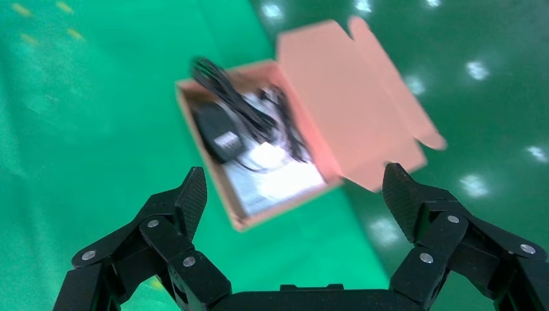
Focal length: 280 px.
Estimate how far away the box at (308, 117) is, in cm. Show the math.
Real size ≈ 27.0 cm
Edge pixels: (277, 49), (339, 185)
Apparent size = √((339 − 277)² + (185 − 49)²) = 149 px
Depth = focal length × real size ÷ apparent size = 280 × 27.0 ÷ 149 = 50.7 cm
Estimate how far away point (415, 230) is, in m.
0.116
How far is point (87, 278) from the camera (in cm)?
7.7
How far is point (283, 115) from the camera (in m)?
0.514
